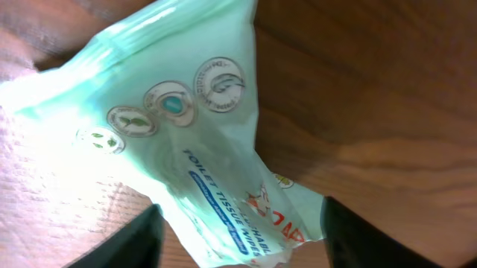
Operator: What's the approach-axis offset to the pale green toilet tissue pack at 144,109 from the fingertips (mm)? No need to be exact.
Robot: 14
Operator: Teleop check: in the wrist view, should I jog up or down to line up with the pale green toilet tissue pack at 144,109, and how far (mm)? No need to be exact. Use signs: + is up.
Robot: 42
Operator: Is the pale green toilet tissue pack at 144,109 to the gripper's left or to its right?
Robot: left
